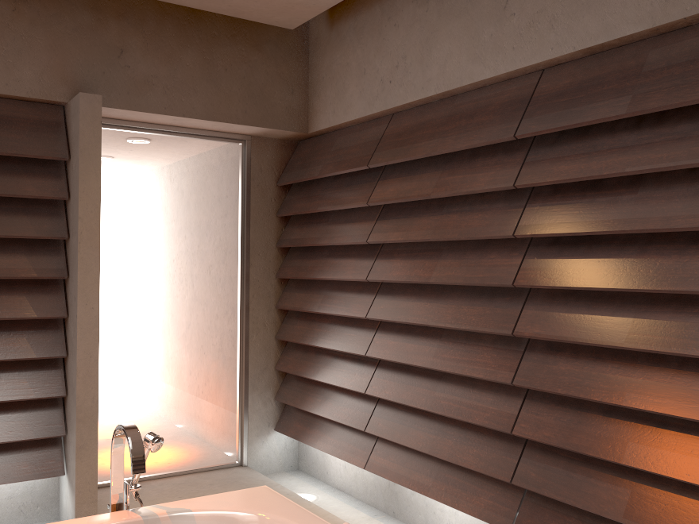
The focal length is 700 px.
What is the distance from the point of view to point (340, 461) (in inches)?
158

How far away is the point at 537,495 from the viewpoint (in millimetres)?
2691

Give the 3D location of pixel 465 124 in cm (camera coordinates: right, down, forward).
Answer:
(49, -59, 303)

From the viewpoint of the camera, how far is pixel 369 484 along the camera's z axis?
3.78 meters

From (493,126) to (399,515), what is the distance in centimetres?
199

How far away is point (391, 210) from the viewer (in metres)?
3.50

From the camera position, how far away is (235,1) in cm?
344

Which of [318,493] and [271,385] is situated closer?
[318,493]

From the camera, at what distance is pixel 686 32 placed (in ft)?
7.52

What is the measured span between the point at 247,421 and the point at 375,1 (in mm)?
2498

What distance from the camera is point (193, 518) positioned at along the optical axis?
200 cm

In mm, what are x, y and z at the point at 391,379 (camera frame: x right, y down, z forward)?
(202, 569, 3420)

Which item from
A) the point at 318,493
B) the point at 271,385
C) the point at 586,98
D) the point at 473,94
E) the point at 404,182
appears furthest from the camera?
the point at 271,385

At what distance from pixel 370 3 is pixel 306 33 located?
2.07 ft

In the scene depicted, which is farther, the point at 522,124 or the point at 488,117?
the point at 488,117

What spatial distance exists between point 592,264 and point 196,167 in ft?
8.06

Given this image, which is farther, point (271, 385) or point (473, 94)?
point (271, 385)

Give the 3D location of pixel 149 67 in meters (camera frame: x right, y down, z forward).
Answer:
(-1.04, -1.01, 3.66)

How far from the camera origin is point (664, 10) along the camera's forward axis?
2.28m

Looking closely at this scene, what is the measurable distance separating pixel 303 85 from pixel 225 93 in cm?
50

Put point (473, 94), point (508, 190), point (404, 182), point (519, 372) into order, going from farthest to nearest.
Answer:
point (404, 182), point (473, 94), point (508, 190), point (519, 372)

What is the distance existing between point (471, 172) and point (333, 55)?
4.58ft

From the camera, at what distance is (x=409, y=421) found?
3.31 m
